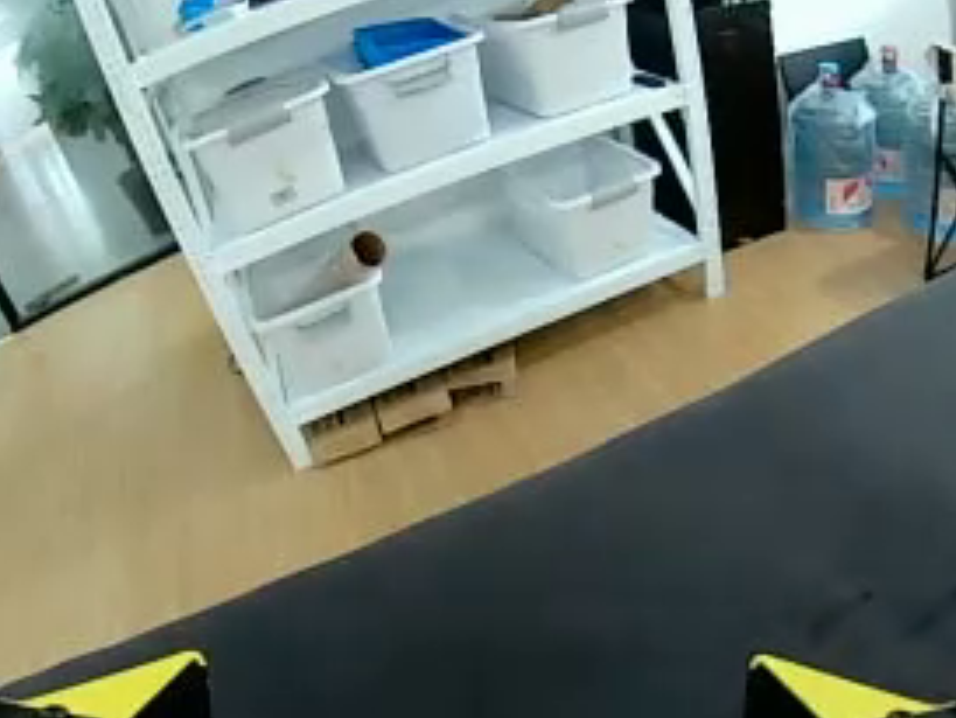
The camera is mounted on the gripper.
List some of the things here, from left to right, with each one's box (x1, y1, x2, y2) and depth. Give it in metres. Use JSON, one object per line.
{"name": "white plastic bin", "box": [182, 70, 343, 235], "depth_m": 1.284}
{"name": "white metal shelf", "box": [210, 81, 686, 273], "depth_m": 1.372}
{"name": "white plastic bin", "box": [245, 231, 389, 399], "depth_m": 1.514}
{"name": "white metal shelf", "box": [287, 217, 704, 424], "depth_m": 1.748}
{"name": "white plastic bin", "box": [333, 32, 490, 172], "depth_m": 1.332}
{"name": "blue plastic tray", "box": [354, 18, 462, 70], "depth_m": 1.399}
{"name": "white plastic bin", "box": [508, 137, 658, 280], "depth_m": 1.571}
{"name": "large water bottle", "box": [788, 63, 875, 231], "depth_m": 1.712}
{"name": "large water bottle", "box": [858, 46, 910, 200], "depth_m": 1.714}

